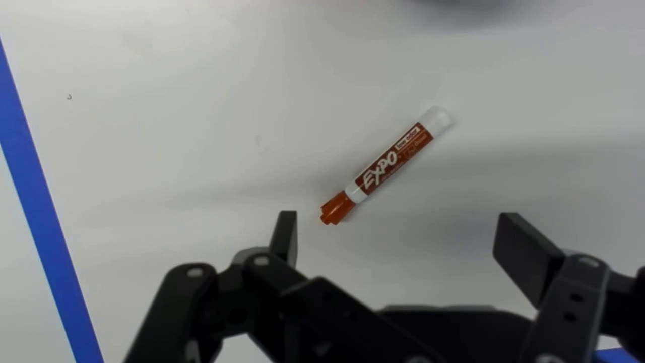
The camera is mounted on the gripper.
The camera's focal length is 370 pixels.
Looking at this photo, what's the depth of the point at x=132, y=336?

about 0.324 m

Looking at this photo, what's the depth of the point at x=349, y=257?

about 0.313 m

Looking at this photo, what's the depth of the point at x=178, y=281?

about 0.104 m

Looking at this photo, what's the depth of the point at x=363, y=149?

about 0.286 m

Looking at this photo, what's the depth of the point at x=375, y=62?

about 0.268 m

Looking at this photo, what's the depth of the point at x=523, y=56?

about 0.272 m

